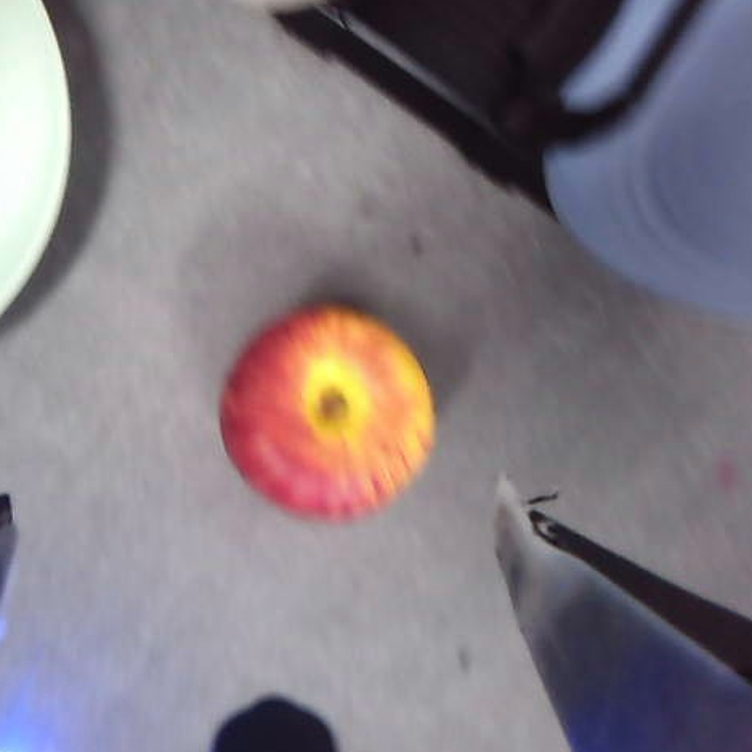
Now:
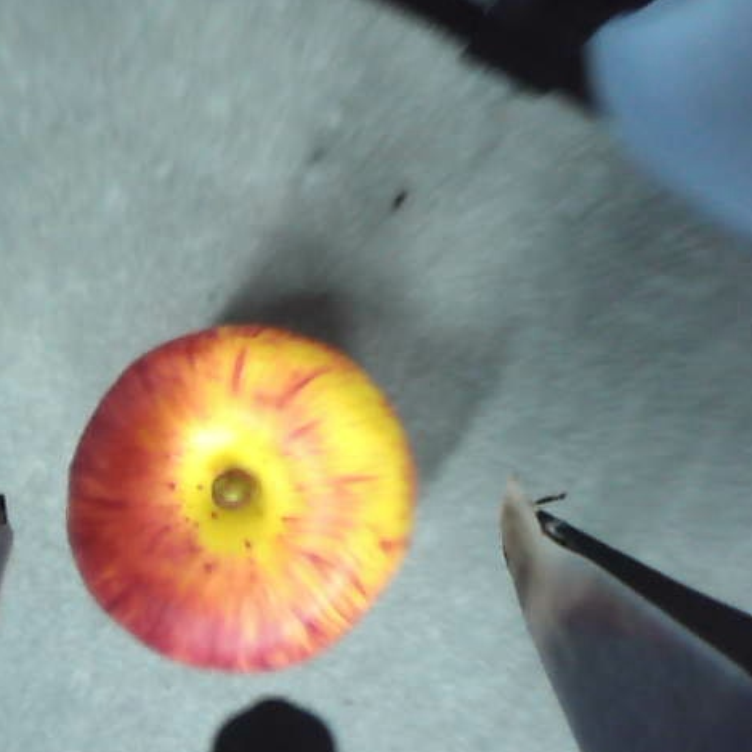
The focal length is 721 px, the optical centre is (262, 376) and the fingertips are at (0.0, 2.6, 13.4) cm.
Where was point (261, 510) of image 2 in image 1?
[350, 418]
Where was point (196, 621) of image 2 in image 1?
[311, 480]
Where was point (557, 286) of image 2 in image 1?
[510, 312]
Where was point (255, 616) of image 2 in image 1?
[346, 478]
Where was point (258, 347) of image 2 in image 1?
[353, 322]
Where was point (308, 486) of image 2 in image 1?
[380, 404]
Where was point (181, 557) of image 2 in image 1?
[304, 441]
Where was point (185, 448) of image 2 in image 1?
[310, 377]
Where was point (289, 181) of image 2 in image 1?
[348, 227]
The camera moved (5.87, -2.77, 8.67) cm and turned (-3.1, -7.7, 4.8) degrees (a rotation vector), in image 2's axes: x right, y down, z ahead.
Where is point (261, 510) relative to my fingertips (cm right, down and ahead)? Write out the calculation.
Same point in image 1: (350, 418)
Lens distortion: small
Corrected for the turn = (350, 418) rotated by (3.1, 7.7, -4.8) degrees = (452, 368)
Disparity in x = 452 - 261 = 191 px
Pixels from centre = 452 - 262 = 190 px
Depth = (focal length × move right - pixels from centre × move ahead) / disparity = (721 × 5.87 - 190 × 8.67) / 191 = (4232.27 - 1647.3) / 191 = 2584.97 / 191 = 13.5 cm
Right of the camera = (x - centre x) × depth / focal length = (261 - 262) × 13.5 / 721 = 0.0 cm
Down from the camera = (y - centre y) × depth / focal length = (510 - 376) × 13.5 / 721 = 2.5 cm
Offset = (right, down, depth) - fingertips = (0.0, 2.5, 13.5) - (0.0, 2.6, 13.4) = (0.0, -0.1, 0.1) cm
If I closed now, would that point be between the fingertips? yes
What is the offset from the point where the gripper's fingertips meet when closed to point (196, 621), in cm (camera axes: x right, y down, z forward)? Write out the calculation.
Same point in image 1: (311, 480)
Lens distortion: small
Corrected for the turn = (311, 480) rotated by (3.1, 7.7, -4.8) degrees = (416, 433)
Disparity in x = 416 - 196 = 220 px
Pixels from centre = 416 - 262 = 154 px
Depth = (focal length × move right - pixels from centre × move ahead) / disparity = (721 × 5.87 - 154 × 8.67) / 220 = (4232.27 - 1335.18) / 220 = 2897.09 / 220 = 13.2 cm
Right of the camera = (x - centre x) × depth / focal length = (196 - 262) × 13.2 / 721 = -1.2 cm
Down from the camera = (y - centre y) × depth / focal length = (621 - 376) × 13.2 / 721 = 4.5 cm
Offset = (right, down, depth) - fingertips = (-1.2, 4.5, 13.2) - (0.0, 2.6, 13.4) = (-1.2, 1.9, -0.2) cm
If I closed now, would that point be between the fingertips? maybe
